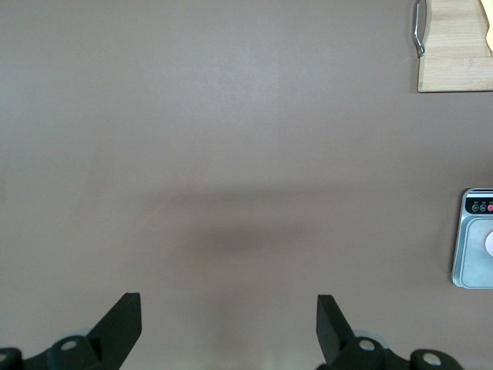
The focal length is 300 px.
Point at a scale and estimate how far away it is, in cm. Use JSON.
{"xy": [473, 261], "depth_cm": 56.8}
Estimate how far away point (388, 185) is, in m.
0.571
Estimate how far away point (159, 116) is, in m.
0.550
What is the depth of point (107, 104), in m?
0.547
